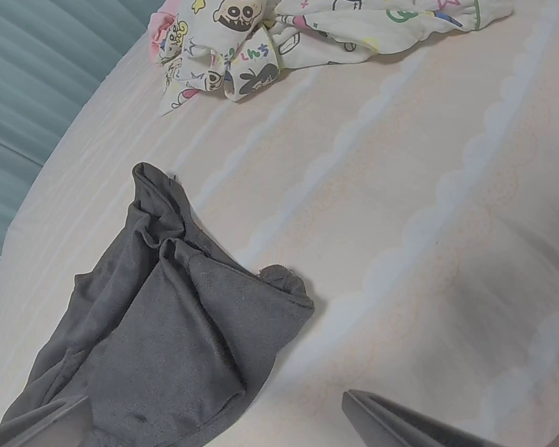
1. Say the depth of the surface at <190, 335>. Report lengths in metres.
Its depth is about 0.146 metres.
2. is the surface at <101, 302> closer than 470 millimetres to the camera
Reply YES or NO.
YES
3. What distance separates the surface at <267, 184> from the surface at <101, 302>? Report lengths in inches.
6.6 inches
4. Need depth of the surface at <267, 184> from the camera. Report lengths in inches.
Maybe 7.8 inches.
